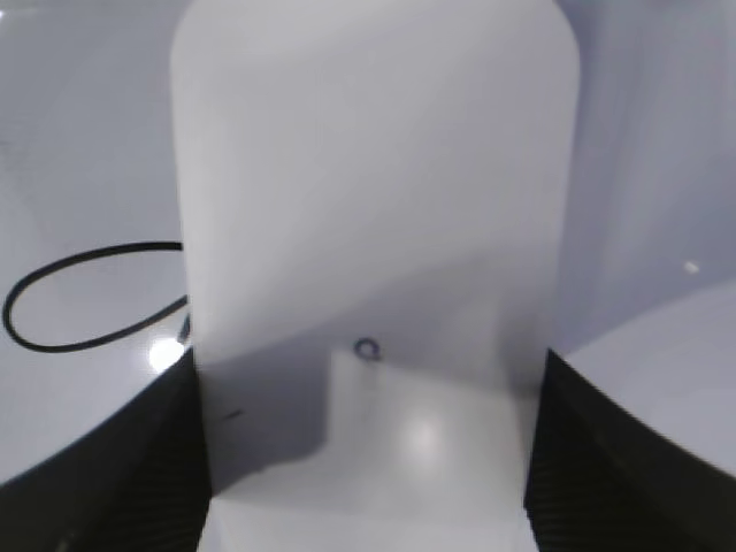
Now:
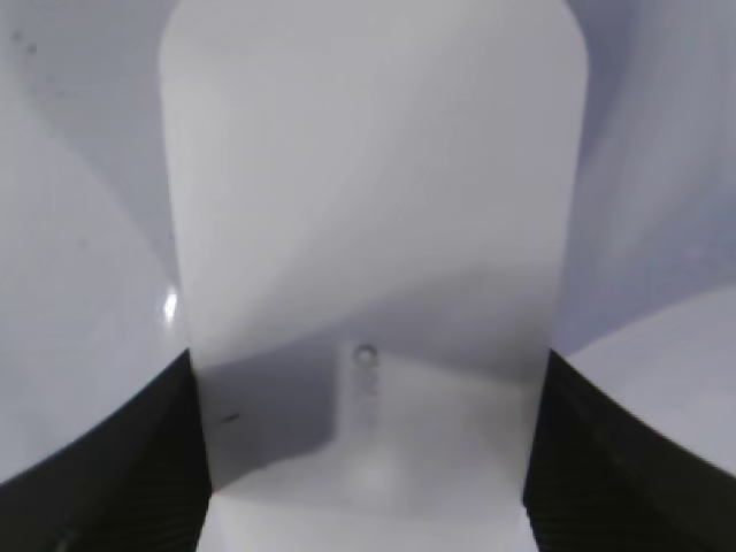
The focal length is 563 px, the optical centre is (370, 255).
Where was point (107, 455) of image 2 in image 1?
on the gripper
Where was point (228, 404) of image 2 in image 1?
moved
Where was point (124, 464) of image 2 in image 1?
on the gripper
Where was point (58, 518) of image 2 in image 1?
on the gripper
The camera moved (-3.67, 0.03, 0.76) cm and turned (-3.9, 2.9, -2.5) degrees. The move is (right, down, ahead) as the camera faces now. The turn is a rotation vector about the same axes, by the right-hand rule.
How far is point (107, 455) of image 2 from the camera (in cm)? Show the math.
Same point in image 1: it moves with the camera, so can't triangulate
Depth by eye ≈ 7.6 cm
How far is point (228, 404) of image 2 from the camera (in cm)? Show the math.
Same point in image 1: it moved, so can't triangulate
Depth by eye ≈ 10.0 cm
